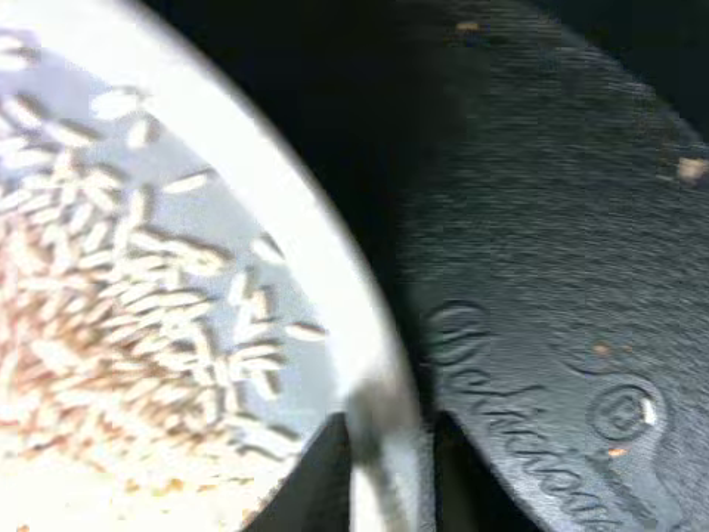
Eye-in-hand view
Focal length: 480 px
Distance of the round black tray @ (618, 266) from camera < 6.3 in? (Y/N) Y
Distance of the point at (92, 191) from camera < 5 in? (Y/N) Y
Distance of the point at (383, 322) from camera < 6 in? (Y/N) Y
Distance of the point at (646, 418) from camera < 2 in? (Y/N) N
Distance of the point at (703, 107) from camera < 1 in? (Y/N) N
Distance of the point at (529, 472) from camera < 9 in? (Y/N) Y
